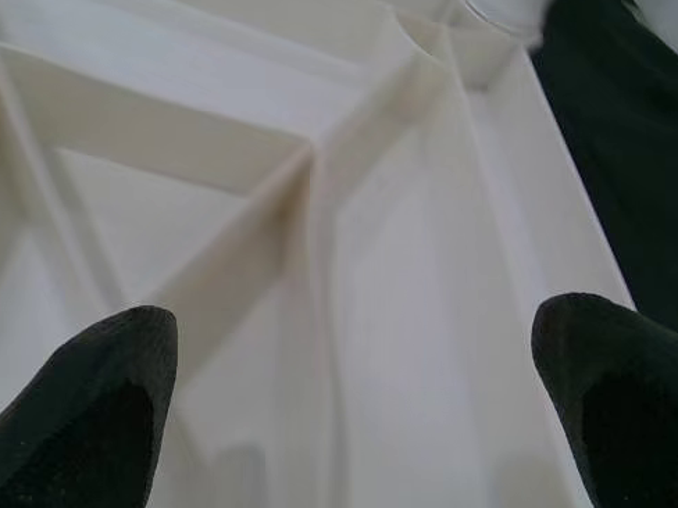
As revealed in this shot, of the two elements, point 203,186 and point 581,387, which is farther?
point 203,186

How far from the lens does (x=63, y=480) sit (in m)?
0.060

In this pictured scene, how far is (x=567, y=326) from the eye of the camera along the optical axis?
3.64 inches

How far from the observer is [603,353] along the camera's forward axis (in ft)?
0.268

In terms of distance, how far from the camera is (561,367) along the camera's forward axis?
0.093 metres

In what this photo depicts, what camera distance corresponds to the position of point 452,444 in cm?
15.9

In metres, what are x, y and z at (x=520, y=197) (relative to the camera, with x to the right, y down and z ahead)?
(0.076, -0.024, 0.241)

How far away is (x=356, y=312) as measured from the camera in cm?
17.4

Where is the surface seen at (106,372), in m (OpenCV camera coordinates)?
(-0.030, 0.015, 0.071)

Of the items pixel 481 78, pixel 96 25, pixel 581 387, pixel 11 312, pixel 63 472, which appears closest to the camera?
pixel 63 472

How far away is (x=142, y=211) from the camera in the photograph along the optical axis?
0.540ft

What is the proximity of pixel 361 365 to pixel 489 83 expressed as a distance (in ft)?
0.614

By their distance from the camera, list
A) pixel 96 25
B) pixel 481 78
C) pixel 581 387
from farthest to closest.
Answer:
pixel 481 78 → pixel 96 25 → pixel 581 387

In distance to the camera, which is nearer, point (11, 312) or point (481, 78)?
point (11, 312)

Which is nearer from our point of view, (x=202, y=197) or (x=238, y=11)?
(x=202, y=197)

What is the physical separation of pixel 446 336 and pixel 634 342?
10.8 cm

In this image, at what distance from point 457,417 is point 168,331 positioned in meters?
0.102

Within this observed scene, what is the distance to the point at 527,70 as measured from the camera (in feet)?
0.916

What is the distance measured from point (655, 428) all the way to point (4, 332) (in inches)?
5.21

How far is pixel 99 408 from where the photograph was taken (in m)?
0.066

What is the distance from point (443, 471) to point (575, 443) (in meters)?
0.073

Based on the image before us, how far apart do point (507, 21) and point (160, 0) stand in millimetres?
167

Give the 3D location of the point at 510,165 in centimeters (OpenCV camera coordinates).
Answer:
(7.5, -3.9, 25.3)
